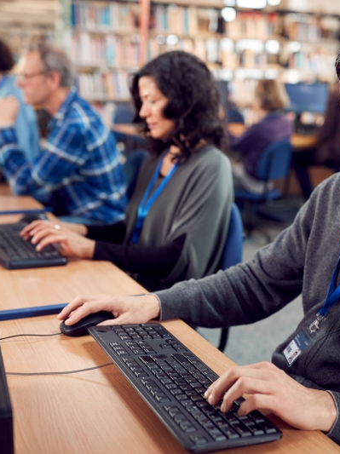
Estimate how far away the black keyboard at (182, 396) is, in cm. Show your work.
Edge pixels: (88, 328), (280, 436)
Real size ≈ 33.0 cm
Size in pixels = sqrt((280 - 88)^2 + (436 - 328)^2) = 220 px
Focal length ≈ 590 px
Depth = focal length * real size / size in pixels = 590 * 33.0 / 220 = 88.5 cm
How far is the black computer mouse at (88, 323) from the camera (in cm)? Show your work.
Edge pixels: (61, 332), (113, 316)
Real size ≈ 10.6 cm
Size in pixels = sqrt((113 - 61)^2 + (332 - 316)^2) = 54 px
Depth = focal length * real size / size in pixels = 590 * 10.6 / 54 = 115.8 cm
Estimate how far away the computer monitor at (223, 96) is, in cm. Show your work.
Edge pixels: (221, 80), (225, 109)
Real size ≈ 30.4 cm
Size in pixels = sqrt((225 - 221)^2 + (109 - 80)^2) = 29 px
Depth = focal length * real size / size in pixels = 590 * 30.4 / 29 = 618.5 cm
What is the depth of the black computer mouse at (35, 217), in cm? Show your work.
Edge pixels: (19, 220), (47, 216)
Real size ≈ 9.4 cm
Size in pixels = sqrt((47 - 19)^2 + (220 - 216)^2) = 28 px
Depth = focal length * real size / size in pixels = 590 * 9.4 / 28 = 198.1 cm
